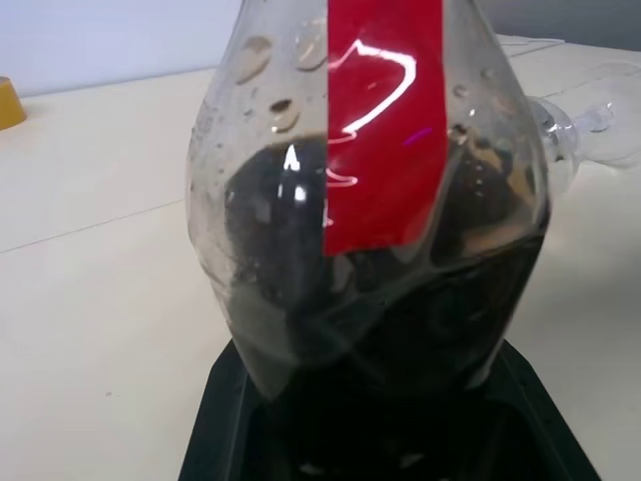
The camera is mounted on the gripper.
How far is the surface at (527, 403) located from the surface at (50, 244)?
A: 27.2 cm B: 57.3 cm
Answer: A
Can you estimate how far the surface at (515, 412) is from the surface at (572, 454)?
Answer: 1.0 cm.
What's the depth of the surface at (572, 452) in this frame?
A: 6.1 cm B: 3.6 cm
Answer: A
